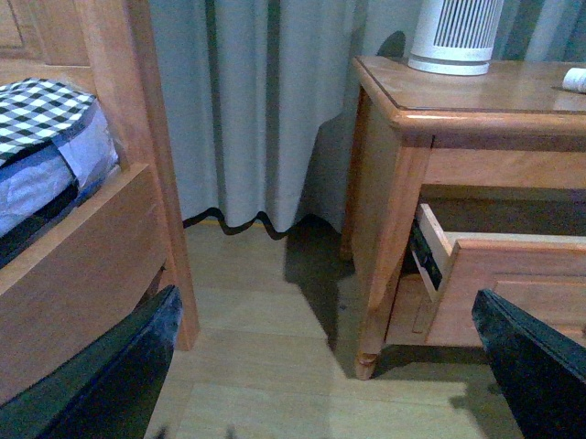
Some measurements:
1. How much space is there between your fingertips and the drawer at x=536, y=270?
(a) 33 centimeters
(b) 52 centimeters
(a)
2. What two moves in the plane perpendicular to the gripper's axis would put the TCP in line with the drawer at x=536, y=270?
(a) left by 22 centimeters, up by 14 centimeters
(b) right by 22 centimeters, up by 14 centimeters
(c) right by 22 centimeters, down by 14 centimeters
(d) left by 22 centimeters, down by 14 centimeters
(c)
